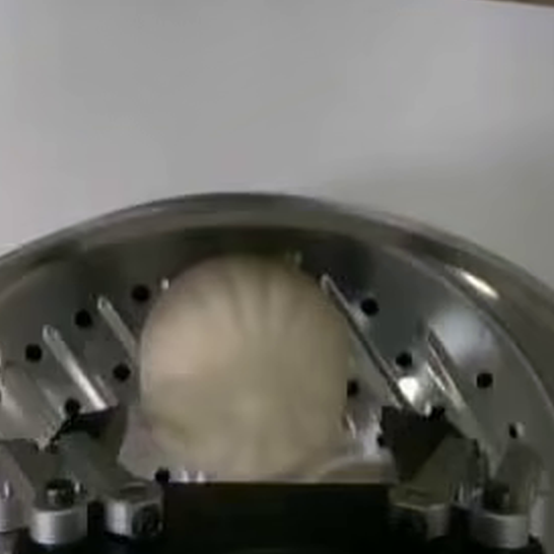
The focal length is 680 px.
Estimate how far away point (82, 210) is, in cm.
39.2
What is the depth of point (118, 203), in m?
0.395
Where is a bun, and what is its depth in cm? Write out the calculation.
Position in the image: (244, 364)
Edges: (139, 368), (352, 368)
Apparent size = 352 - 139 = 213 px
Real size: about 7.7 cm
Depth = focal length * real size / apparent size = 680 * 7.7 / 213 = 24.6 cm
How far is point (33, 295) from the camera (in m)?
0.246
